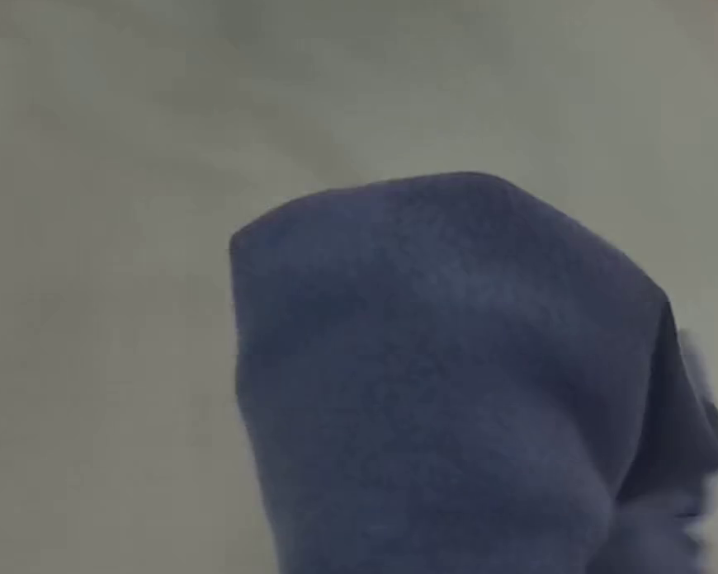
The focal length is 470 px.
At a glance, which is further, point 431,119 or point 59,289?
point 431,119

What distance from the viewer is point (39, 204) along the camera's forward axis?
0.221 m

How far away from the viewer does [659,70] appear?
13.65 inches

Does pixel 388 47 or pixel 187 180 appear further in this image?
pixel 388 47

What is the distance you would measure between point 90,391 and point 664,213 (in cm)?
33.3

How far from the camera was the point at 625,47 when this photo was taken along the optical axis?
354 mm

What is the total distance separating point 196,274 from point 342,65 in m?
0.162

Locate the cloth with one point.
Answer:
(434, 449)

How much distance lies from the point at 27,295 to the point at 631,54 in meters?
0.483

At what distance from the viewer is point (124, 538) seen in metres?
0.159

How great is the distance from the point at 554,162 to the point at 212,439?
237mm

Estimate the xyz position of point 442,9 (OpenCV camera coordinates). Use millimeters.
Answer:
(57, -222, 330)

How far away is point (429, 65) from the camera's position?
11.44 inches

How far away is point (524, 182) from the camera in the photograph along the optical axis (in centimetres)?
25.1

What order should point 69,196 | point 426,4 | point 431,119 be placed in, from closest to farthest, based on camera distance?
point 69,196, point 431,119, point 426,4

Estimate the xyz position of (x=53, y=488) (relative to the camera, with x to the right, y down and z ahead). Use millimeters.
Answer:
(-136, 79, 164)

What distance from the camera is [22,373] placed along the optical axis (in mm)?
184

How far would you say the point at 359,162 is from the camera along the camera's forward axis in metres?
0.245
